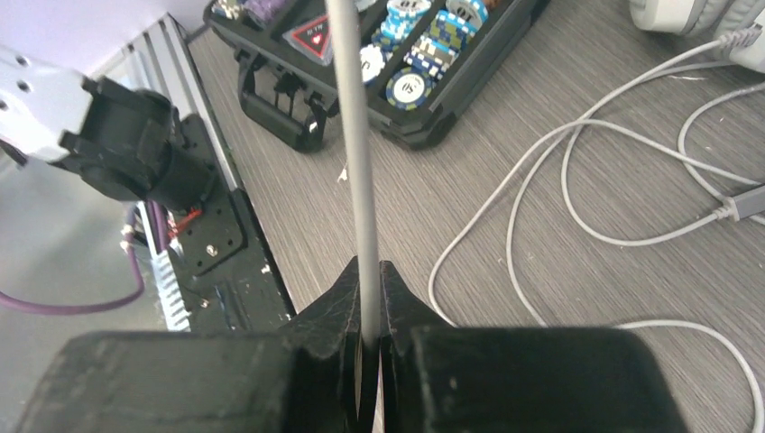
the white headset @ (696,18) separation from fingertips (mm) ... 280
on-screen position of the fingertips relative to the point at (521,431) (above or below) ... above
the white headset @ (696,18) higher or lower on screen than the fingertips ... higher
